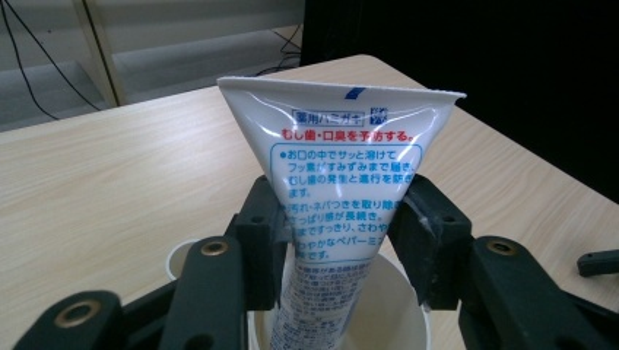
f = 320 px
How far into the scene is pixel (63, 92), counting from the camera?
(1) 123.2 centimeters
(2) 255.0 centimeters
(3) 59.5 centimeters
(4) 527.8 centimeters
1
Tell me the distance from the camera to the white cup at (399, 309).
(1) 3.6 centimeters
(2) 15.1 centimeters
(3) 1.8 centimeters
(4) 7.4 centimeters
2
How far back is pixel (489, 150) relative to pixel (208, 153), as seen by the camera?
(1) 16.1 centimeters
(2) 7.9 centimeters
2
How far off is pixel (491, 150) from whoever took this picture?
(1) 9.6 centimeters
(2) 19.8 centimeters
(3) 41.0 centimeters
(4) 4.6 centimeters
3
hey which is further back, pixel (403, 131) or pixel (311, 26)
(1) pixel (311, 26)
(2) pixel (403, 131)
1
